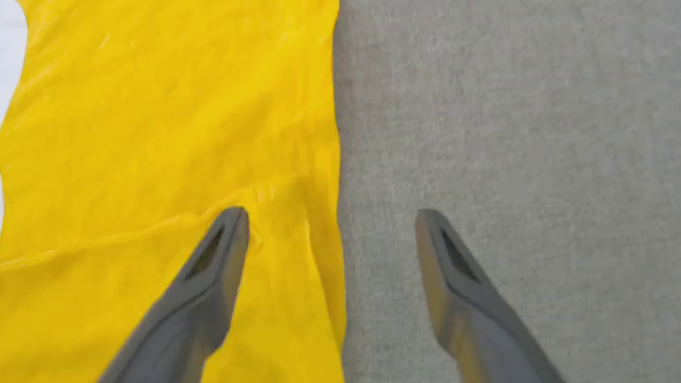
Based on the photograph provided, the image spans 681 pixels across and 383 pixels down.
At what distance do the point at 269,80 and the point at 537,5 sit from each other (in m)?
0.123

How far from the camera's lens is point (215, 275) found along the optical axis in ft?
0.273

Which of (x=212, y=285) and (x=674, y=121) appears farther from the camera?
(x=674, y=121)

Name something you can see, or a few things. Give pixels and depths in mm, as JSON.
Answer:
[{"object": "garment", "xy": [145, 68], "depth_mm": 183}]

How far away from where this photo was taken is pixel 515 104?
0.179 meters

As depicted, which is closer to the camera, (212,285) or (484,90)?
(212,285)

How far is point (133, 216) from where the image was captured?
16.8 cm

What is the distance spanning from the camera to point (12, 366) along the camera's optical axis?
156mm

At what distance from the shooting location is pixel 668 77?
18.2cm

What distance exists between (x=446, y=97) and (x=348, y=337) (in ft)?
0.333

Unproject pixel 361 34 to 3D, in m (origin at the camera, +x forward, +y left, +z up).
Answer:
(0.189, -0.009, 0.069)

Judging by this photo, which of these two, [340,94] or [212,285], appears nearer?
[212,285]

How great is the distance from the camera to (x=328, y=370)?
154mm

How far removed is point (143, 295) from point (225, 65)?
0.096m

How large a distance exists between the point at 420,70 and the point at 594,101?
72 mm

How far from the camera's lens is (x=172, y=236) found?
16.3cm

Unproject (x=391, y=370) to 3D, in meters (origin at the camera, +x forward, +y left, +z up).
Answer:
(0.159, -0.018, -0.063)

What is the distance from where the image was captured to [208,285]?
0.080 metres
